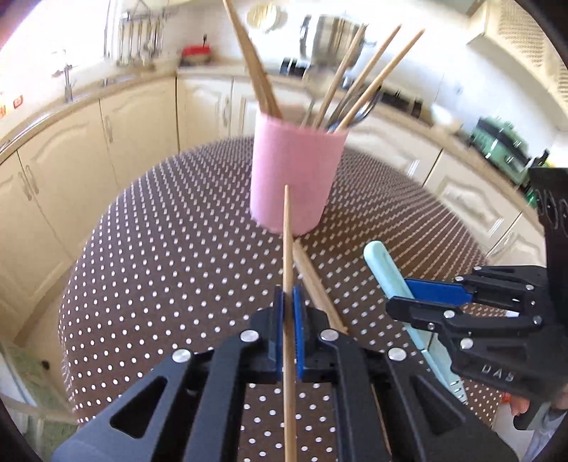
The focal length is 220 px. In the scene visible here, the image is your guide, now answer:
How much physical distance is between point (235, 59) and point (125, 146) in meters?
0.974

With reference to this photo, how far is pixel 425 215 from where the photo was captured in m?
0.294

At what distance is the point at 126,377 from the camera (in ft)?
0.324

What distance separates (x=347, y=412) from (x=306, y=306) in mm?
62

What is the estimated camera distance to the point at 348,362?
6.3 centimetres

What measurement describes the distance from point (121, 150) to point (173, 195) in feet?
3.002

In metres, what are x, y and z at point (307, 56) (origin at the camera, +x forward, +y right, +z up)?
(0.670, 0.091, 0.747)

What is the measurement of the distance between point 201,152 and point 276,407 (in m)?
0.335

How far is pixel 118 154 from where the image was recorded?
75.2 centimetres

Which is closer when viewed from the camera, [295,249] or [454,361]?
[454,361]

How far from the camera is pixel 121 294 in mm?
140

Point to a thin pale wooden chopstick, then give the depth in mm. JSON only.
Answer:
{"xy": [288, 270], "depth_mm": 125}

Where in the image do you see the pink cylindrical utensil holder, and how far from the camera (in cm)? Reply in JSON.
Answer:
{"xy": [296, 171], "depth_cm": 17.1}

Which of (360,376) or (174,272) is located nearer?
(360,376)

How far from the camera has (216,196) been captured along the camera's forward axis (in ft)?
0.779

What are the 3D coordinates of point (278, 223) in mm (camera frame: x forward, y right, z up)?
(210, -7, 13)

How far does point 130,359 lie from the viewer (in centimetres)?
10.9

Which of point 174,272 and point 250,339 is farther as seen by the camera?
point 174,272

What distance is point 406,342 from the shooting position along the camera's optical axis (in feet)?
0.499
